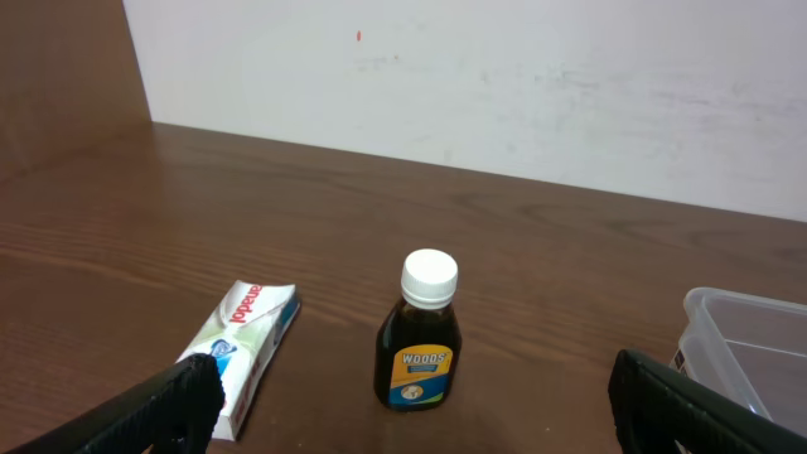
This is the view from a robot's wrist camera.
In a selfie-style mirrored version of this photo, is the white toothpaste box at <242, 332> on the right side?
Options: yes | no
yes
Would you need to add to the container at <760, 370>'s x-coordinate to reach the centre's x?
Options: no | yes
no
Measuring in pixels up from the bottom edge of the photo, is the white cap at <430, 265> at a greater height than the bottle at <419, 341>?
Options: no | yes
yes
